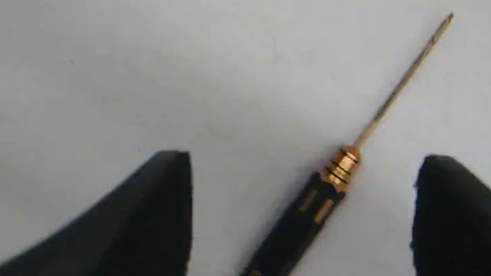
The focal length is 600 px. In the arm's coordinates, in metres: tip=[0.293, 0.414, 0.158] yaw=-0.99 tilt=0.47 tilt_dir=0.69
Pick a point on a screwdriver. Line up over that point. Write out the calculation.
Screwdriver: at (325, 195)
Spot straight below the gripper: (314, 151)
Error right in the image ~ 0.005 m
Error up in the image ~ -0.020 m
Image right, in the arm's axes = (cos(yaw), sin(yaw)) = (cos(-0.99), sin(-0.99)) = (0.549, -0.836)
Image up, in the arm's axes = (-sin(yaw), cos(yaw)) = (0.836, 0.549)
Move = error right * image right + error up * image up = 0.005 * (0.549, -0.836) + (-0.020) * (0.836, 0.549) = (-0.014, -0.015) m
Goal = tip + move = (0.293, 0.414) + (-0.014, -0.015) = (0.279, 0.399) m
Distance to move = sqrt((-0.014)**2 + (-0.015)**2) = 0.021 m
Lined up to begin with (within 0.02 m)? 0.021 >= 0.02, so no
